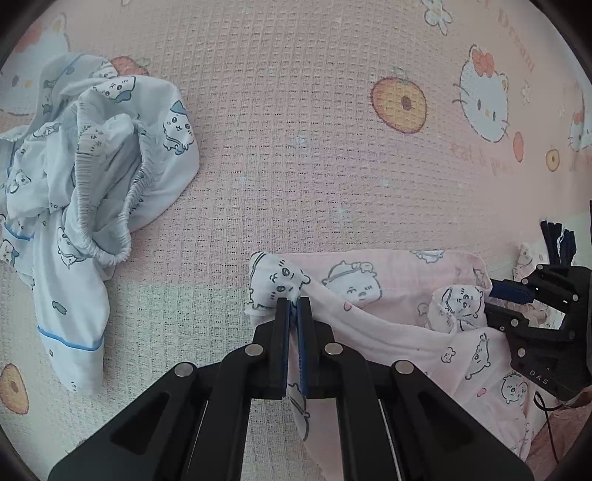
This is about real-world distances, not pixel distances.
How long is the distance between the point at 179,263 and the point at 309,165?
115mm

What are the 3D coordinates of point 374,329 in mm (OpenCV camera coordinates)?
(42, 43, 105)

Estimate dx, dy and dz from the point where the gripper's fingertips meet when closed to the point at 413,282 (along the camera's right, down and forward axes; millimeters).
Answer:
(80, -11, 1)

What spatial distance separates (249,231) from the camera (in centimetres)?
14.5

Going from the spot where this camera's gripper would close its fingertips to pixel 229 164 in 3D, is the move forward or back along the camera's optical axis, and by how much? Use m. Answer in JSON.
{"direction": "forward", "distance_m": 0.027}

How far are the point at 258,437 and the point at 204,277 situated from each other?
0.105 meters

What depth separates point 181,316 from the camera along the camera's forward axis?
0.120 meters

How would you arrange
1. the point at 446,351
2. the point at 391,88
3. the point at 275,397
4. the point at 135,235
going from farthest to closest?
the point at 391,88
the point at 135,235
the point at 446,351
the point at 275,397

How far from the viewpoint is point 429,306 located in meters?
0.131

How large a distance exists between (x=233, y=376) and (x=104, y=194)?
5.77 inches

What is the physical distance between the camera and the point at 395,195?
6.71 inches

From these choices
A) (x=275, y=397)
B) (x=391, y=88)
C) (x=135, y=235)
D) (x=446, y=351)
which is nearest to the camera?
(x=275, y=397)

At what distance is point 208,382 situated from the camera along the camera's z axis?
0.203ft

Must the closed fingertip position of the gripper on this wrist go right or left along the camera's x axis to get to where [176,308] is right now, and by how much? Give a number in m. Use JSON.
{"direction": "left", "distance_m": 0.069}

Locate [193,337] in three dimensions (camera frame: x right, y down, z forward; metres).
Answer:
(-0.057, 0.054, 0.116)

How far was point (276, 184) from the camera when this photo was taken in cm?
15.8

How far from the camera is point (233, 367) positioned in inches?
2.56

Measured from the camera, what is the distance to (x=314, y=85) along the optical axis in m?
0.159

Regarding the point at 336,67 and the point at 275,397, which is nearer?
the point at 275,397

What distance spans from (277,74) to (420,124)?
0.145m

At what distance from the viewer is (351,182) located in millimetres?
166

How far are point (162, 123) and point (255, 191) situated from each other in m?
0.087

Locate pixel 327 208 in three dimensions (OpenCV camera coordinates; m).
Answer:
(0.025, -0.026, 0.158)

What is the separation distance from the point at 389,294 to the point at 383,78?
7.46 inches

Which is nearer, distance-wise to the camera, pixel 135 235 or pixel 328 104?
pixel 135 235

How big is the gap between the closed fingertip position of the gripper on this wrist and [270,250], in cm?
3.6

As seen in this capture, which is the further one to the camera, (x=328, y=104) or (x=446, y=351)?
(x=328, y=104)
